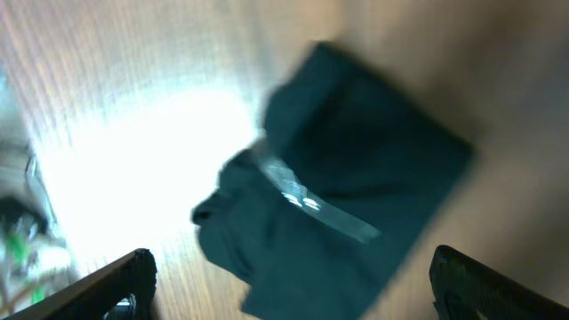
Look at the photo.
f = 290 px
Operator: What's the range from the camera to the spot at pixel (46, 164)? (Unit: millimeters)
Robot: 232
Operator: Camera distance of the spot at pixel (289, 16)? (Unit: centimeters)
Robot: 19.3
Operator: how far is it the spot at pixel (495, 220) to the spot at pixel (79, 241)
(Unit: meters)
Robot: 0.342
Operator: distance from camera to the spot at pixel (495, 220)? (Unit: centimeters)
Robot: 21.9
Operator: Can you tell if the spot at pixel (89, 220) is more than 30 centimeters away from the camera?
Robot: No
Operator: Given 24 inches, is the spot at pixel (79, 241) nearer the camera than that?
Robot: Yes
